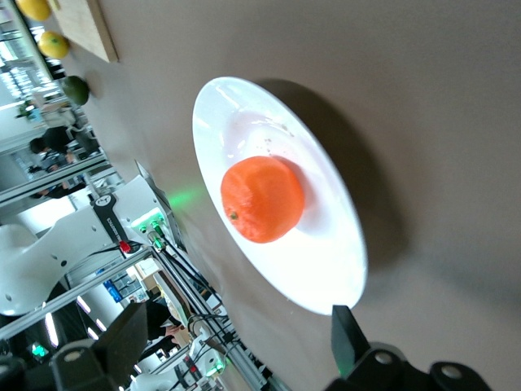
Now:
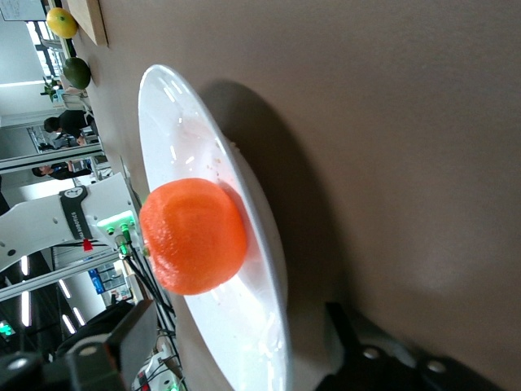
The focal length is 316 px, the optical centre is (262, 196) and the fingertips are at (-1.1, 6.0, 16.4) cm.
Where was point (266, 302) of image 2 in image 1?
[329, 232]
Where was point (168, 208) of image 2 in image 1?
[249, 179]
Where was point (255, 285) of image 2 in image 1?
[312, 227]
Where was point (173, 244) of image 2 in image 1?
[258, 204]
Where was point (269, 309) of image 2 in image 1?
[336, 234]
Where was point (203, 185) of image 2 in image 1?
[265, 159]
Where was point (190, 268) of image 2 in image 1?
[272, 219]
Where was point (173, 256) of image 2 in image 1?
[259, 212]
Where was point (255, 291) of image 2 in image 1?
[314, 230]
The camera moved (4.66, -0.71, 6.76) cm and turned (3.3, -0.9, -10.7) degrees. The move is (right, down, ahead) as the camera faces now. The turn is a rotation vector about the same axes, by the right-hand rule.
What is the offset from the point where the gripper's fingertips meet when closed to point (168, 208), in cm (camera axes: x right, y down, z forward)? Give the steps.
Same point in image 1: (249, 179)
Lens distortion: small
Corrected for the turn = (249, 179) rotated by (-3.3, 0.9, 10.7) degrees = (256, 195)
Parallax in x = 256 − 168 = 88 px
Pixels from centre = 256 − 262 = -6 px
Depth = (focal length × move right − pixels from centre × move ahead) ÷ parallax = (316 × 4.66 − (-6) × 6.76) ÷ 88 = (1472.56 − (-40.56)) ÷ 88 = 1513.12 ÷ 88 = 17.2 cm
Right of the camera = (x − centre x) × depth ÷ focal length = (168 − 262) × 17.2 ÷ 316 = -5.1 cm
Down from the camera = (y − centre y) × depth ÷ focal length = (208 − 196) × 17.2 ÷ 316 = 0.7 cm
From the fingertips = (right, down, depth) − fingertips = (-5.1, 0.7, 17.2) − (-1.1, 6.0, 16.4) = (-4.0, -5.3, 0.8) cm
Would closing now pinch that exact spot? no
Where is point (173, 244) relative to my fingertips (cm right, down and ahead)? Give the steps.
Same point in image 1: (258, 204)
Lens distortion: small
Corrected for the turn = (258, 204) rotated by (-3.3, 0.9, 10.7) degrees = (260, 222)
Parallax in x = 260 − 173 = 87 px
Pixels from centre = 260 − 262 = -2 px
Depth = (focal length × move right − pixels from centre × move ahead) ÷ parallax = (316 × 4.66 − (-2) × 6.76) ÷ 87 = (1472.56 − (-13.52)) ÷ 87 = 1486.08 ÷ 87 = 17.1 cm
Right of the camera = (x − centre x) × depth ÷ focal length = (173 − 262) × 17.1 ÷ 316 = -4.8 cm
Down from the camera = (y − centre y) × depth ÷ focal length = (244 − 196) × 17.1 ÷ 316 = 2.6 cm
From the fingertips = (right, down, depth) − fingertips = (-4.8, 2.6, 17.1) − (-1.1, 6.0, 16.4) = (-3.7, -3.4, 0.7) cm
Would closing now pinch that exact spot? no
